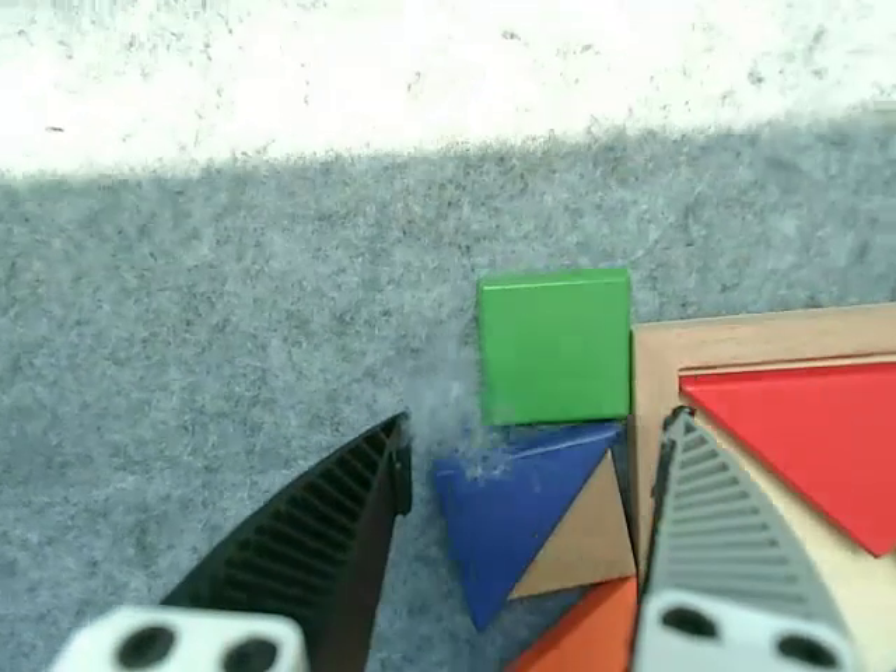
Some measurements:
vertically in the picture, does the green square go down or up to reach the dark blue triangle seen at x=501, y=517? down
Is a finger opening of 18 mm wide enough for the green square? no
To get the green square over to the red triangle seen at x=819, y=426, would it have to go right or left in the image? right
